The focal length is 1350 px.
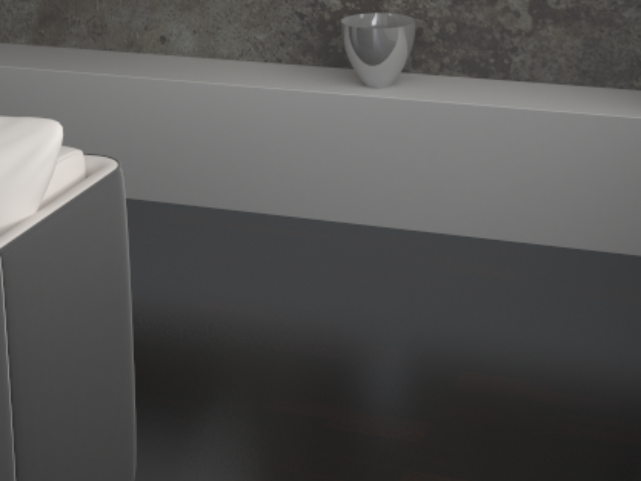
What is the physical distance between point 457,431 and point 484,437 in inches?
2.3

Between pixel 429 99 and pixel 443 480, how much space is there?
1.37 meters

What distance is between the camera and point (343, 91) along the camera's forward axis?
3865 millimetres

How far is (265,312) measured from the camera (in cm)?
341

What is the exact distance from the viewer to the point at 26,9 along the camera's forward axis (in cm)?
443

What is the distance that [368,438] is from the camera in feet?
9.31

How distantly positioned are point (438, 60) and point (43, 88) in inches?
48.1

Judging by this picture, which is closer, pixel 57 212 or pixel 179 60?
pixel 57 212

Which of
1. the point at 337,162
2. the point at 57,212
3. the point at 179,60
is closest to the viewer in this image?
the point at 57,212

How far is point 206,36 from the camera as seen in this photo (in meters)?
4.24

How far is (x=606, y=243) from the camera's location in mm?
3729

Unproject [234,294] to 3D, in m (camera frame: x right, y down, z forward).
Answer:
(-0.22, 0.13, 3.52)

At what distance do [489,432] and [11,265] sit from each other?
1.18 m

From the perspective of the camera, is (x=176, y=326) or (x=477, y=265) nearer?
(x=176, y=326)

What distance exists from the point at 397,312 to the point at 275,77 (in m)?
0.96

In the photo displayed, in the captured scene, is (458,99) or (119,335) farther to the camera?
(458,99)

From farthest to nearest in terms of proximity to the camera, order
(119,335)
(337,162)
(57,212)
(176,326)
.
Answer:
(337,162) > (176,326) > (119,335) > (57,212)

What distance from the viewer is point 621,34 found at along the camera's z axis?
12.4 feet

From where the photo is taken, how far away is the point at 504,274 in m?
3.61

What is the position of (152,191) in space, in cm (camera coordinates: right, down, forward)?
(-51, -15, 417)

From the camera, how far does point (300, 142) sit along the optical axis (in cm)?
394

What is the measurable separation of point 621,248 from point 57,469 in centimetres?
193

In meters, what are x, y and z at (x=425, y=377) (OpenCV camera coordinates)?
(0.23, 0.29, 3.08)
